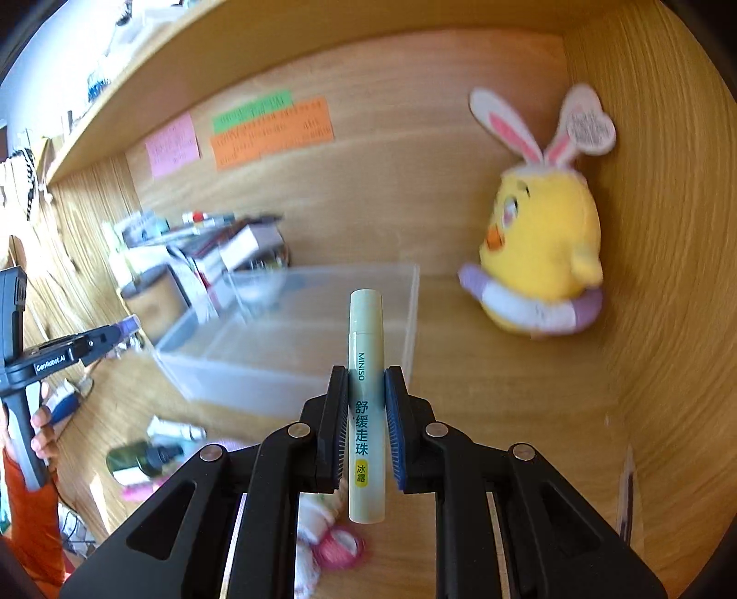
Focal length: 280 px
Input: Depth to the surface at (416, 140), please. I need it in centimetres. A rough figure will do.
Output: approximately 31 centimetres
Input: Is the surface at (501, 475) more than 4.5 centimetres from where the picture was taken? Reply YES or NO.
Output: YES
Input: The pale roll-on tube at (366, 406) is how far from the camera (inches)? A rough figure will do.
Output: approximately 4 inches
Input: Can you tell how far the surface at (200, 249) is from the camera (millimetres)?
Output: approximately 360 millimetres
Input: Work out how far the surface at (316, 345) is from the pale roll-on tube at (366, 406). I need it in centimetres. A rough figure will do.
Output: approximately 22 centimetres
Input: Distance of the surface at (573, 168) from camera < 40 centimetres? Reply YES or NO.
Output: YES
